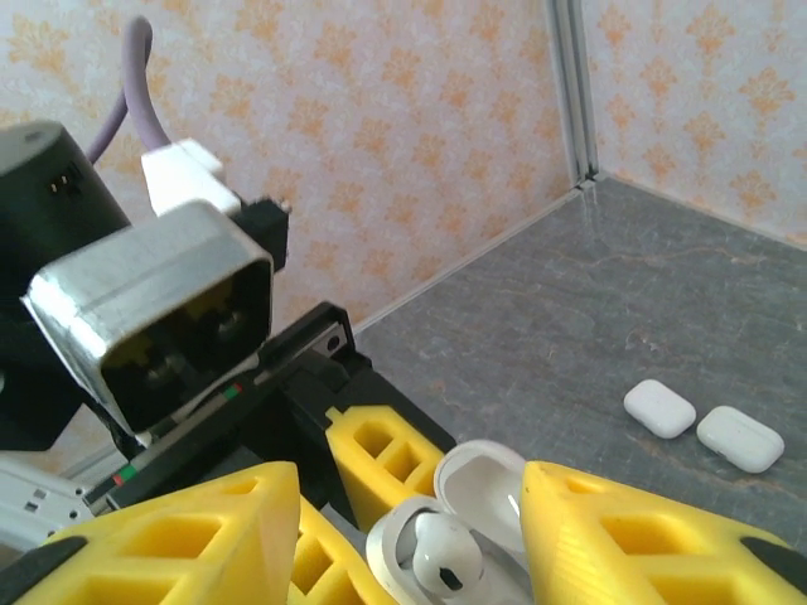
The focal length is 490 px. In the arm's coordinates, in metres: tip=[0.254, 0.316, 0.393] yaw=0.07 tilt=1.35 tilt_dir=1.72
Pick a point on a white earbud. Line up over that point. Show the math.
White earbud: at (447, 560)
Going straight down, the gripper lands at: (447, 540)
Error right in the image ≈ -0.001 m
Error up in the image ≈ -0.004 m
Image right, in the arm's axes = (cos(yaw), sin(yaw)) = (cos(0.07), sin(0.07)) = (0.998, 0.070)
Image up, in the arm's axes = (-sin(yaw), cos(yaw)) = (-0.070, 0.998)
Move = error right * image right + error up * image up = -0.001 * (0.998, 0.070) + (-0.004) * (-0.070, 0.998) = (-0.001, -0.004) m
Target = tip + move = (0.254, 0.316) + (-0.001, -0.004) = (0.253, 0.312) m
Distance to move = sqrt((-0.001)^2 + (-0.004)^2) = 0.004 m
Lined up already (within 0.02 m)? 0.004 < 0.02, so yes
